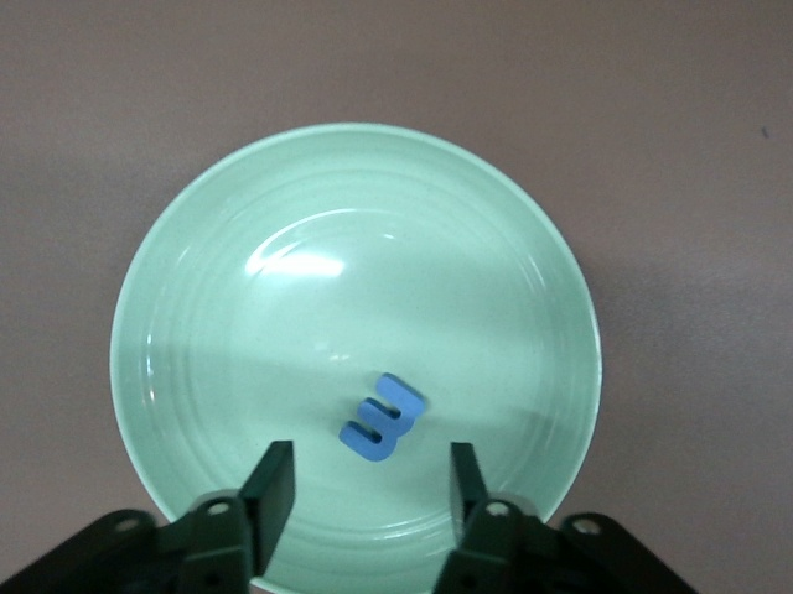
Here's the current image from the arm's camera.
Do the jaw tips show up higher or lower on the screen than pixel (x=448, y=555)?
Higher
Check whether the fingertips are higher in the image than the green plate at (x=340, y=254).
No
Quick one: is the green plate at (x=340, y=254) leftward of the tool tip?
Yes
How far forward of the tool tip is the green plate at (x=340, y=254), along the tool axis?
Approx. 2.2in
